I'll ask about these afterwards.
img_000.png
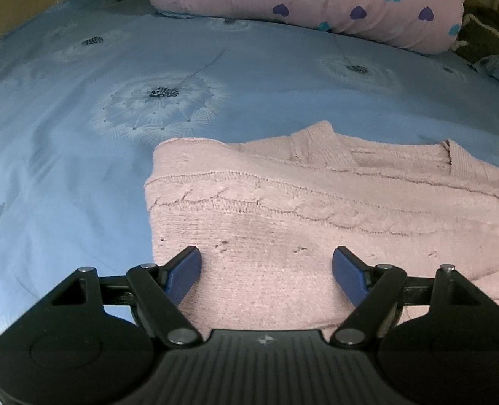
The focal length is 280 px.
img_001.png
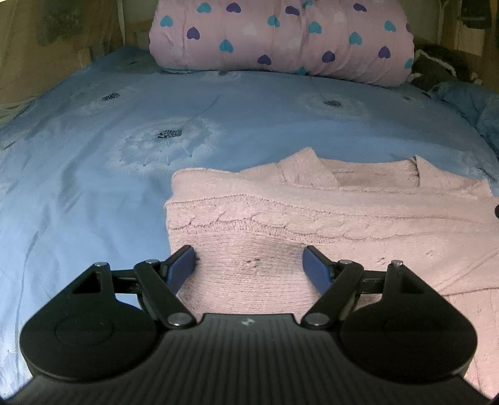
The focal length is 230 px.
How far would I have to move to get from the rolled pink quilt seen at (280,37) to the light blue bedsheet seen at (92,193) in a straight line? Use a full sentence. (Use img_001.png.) Measured in 3D, the distance from the rolled pink quilt seen at (280,37) to the light blue bedsheet seen at (92,193) is 62.0 centimetres.
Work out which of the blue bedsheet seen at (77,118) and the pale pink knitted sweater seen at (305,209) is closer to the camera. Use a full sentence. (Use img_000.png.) Between the pale pink knitted sweater seen at (305,209) and the blue bedsheet seen at (77,118), the nearer to the camera turns out to be the pale pink knitted sweater.
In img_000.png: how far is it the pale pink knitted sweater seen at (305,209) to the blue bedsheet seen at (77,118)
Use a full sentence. Going straight from the pale pink knitted sweater seen at (305,209) to the blue bedsheet seen at (77,118) covers 31.3 centimetres.
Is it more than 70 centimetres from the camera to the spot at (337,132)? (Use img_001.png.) no
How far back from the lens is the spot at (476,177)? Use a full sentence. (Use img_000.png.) The spot at (476,177) is at a depth of 26.2 centimetres.
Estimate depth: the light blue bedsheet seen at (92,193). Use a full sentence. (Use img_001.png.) From where the picture was taken, the light blue bedsheet seen at (92,193) is about 24.3 centimetres away.
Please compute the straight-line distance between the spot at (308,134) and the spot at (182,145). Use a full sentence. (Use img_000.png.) Measured in 3D, the distance from the spot at (308,134) to the spot at (182,145) is 13.0 centimetres.
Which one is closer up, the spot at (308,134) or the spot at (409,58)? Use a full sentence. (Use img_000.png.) Depth-wise, of the spot at (308,134) and the spot at (409,58), the nearer is the spot at (308,134).
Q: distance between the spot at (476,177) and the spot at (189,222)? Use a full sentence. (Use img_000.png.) The distance separating the spot at (476,177) and the spot at (189,222) is roughly 32.4 centimetres.
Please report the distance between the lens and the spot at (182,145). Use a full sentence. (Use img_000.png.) In camera coordinates, the spot at (182,145) has a depth of 22.0 centimetres.
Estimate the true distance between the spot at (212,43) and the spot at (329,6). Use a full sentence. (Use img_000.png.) The straight-line distance between the spot at (212,43) and the spot at (329,6) is 31.4 centimetres.
